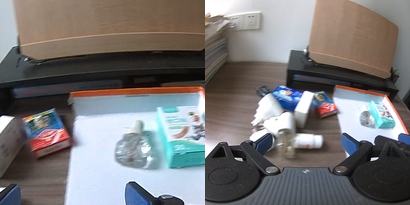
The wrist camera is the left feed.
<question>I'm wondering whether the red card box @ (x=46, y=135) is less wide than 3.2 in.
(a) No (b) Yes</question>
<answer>(b) Yes</answer>
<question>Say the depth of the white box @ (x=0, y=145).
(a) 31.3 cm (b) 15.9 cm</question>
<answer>(a) 31.3 cm</answer>
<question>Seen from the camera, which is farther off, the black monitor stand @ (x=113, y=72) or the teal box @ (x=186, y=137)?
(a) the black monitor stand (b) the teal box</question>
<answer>(a) the black monitor stand</answer>
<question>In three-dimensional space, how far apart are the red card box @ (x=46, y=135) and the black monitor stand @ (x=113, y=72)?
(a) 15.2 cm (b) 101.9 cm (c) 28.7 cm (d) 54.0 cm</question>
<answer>(a) 15.2 cm</answer>
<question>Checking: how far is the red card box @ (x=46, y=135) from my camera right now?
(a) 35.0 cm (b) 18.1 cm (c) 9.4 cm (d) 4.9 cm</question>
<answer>(a) 35.0 cm</answer>
